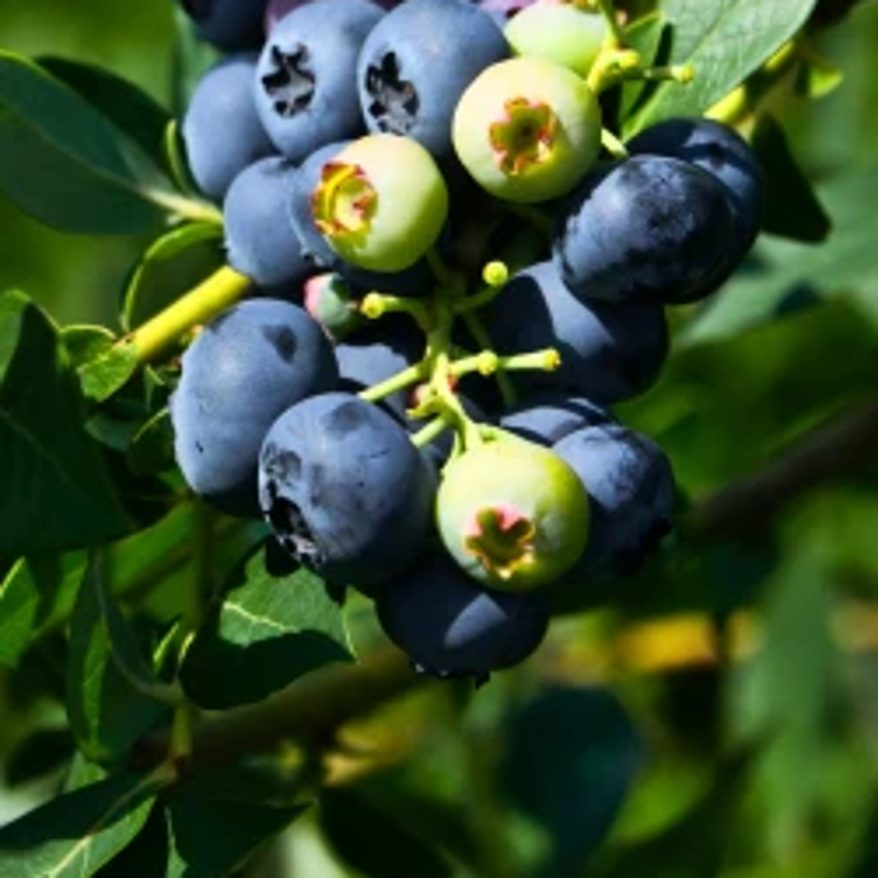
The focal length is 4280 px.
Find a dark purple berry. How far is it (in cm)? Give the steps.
Location: (344, 491)
Edges: (295, 407), (397, 575)
Apparent span = sqrt((397 - 295)**2 + (575 - 407)**2) = 197 px
Real span ~ 1.4 cm
Depth = focal length * real span / apparent span = 4280 * 1.4 / 197 = 30.4 cm
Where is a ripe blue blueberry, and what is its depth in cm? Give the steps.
Location: (243, 393)
Edges: (194, 491), (292, 302)
Apparent span = sqrt((292 - 194)**2 + (491 - 302)**2) = 213 px
Real span ~ 1.6 cm
Depth = focal length * real span / apparent span = 4280 * 1.6 / 213 = 32.2 cm
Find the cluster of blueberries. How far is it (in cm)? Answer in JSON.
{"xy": [397, 103], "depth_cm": 32.0}
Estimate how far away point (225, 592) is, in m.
0.34
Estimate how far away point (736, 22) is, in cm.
32.8
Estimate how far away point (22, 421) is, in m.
0.30
